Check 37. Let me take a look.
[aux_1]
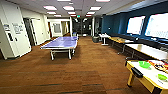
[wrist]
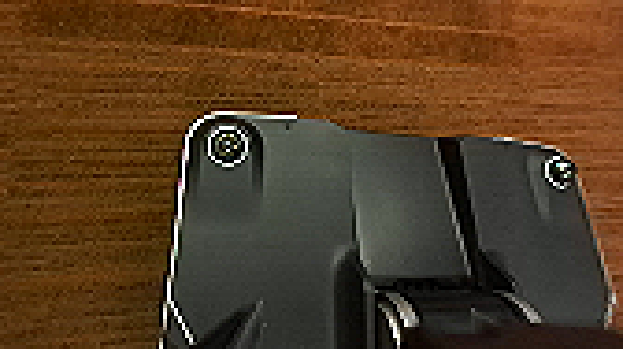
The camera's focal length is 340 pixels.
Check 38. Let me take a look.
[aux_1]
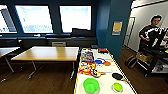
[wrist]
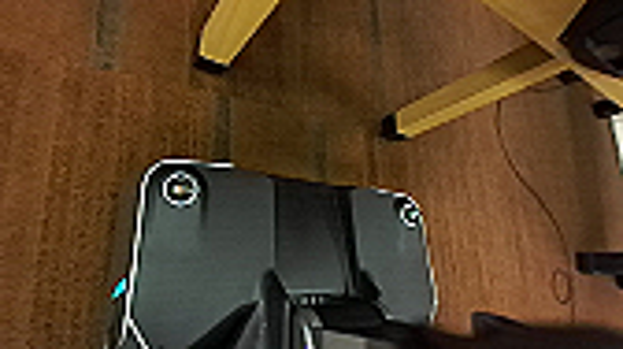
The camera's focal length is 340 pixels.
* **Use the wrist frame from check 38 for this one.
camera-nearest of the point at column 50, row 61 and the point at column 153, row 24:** point at column 50, row 61
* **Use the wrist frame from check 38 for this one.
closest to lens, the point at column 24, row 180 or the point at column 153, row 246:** point at column 153, row 246
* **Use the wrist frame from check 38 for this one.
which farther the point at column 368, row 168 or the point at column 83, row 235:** point at column 368, row 168
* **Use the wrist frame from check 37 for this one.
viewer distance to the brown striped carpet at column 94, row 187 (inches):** 25
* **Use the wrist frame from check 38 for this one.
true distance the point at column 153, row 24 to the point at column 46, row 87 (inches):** 12
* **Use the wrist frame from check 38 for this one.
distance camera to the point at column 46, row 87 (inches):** 29
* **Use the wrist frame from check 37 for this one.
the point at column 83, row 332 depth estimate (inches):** 23
